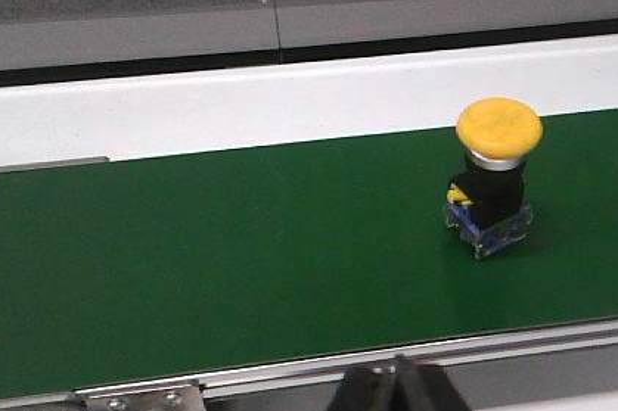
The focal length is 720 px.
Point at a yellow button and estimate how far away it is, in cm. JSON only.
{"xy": [500, 128], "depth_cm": 32.0}
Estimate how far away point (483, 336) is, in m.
0.34
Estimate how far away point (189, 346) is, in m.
0.34
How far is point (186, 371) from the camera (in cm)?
32.7
